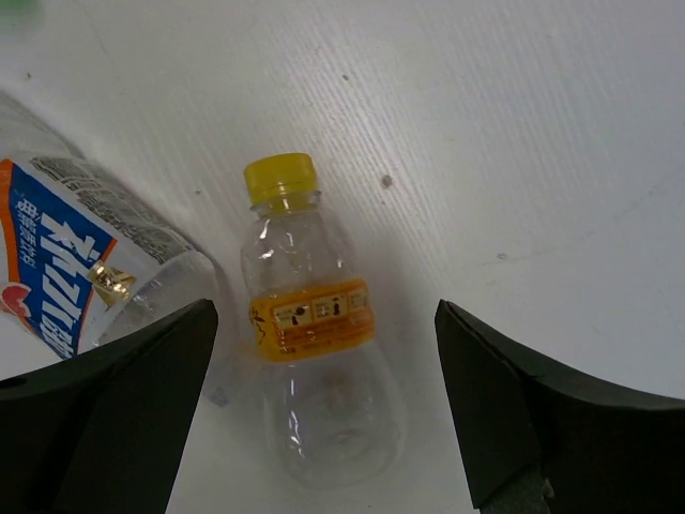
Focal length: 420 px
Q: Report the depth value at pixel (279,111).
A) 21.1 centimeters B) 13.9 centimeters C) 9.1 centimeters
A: A
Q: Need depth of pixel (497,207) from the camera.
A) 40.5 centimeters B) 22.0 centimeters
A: B
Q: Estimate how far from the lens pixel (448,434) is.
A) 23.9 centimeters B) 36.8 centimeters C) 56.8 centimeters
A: A
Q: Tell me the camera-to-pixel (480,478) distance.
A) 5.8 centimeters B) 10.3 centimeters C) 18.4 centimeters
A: B
